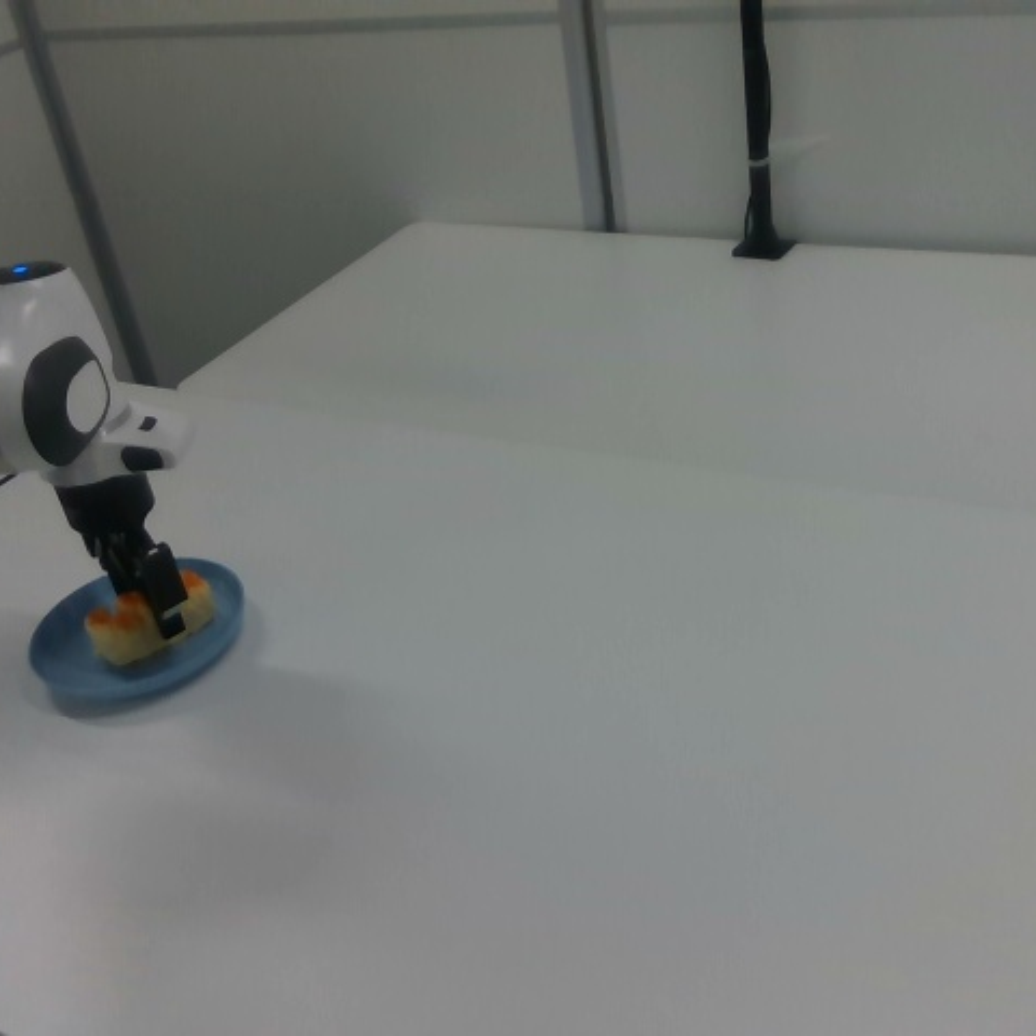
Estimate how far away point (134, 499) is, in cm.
113.9
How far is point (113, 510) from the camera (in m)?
1.128
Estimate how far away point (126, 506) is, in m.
1.134
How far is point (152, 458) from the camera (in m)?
1.097
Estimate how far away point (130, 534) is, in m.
1.146
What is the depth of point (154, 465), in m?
1.102
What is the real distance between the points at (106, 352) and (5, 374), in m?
0.126
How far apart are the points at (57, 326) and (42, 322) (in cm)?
1.4
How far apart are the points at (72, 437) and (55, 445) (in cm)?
1.5
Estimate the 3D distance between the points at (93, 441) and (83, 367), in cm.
9.4
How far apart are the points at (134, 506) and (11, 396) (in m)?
0.198
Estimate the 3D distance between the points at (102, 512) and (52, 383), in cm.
17.7
